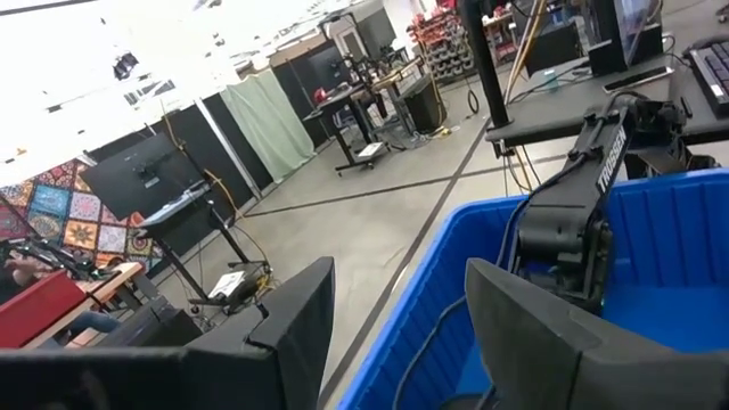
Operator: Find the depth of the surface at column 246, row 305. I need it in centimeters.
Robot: 325.5 centimeters.
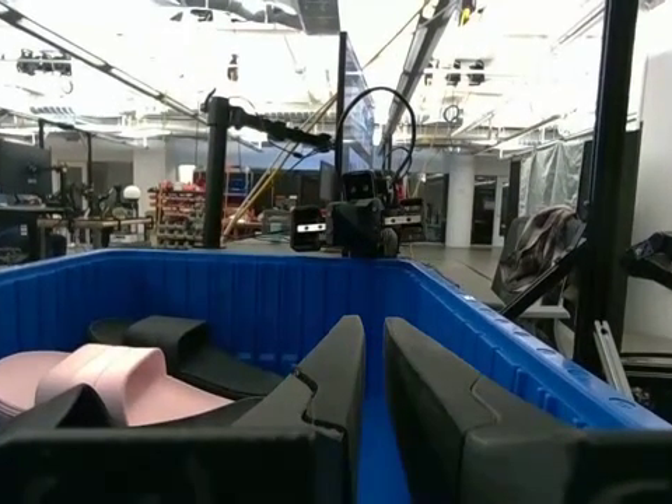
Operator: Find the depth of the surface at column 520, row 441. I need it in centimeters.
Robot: 4.5 centimeters.
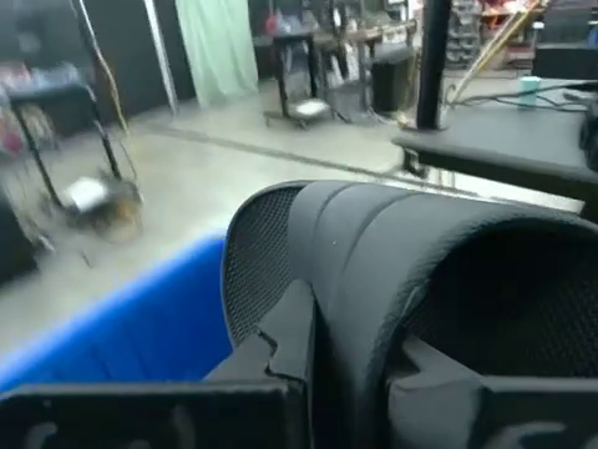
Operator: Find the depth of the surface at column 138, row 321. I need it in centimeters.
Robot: 37.7 centimeters.
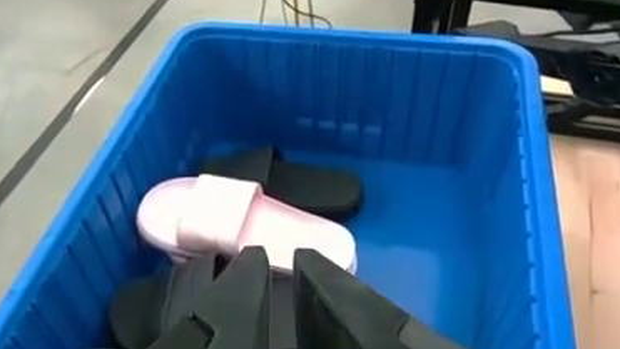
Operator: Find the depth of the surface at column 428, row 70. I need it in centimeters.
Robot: 66.8 centimeters.
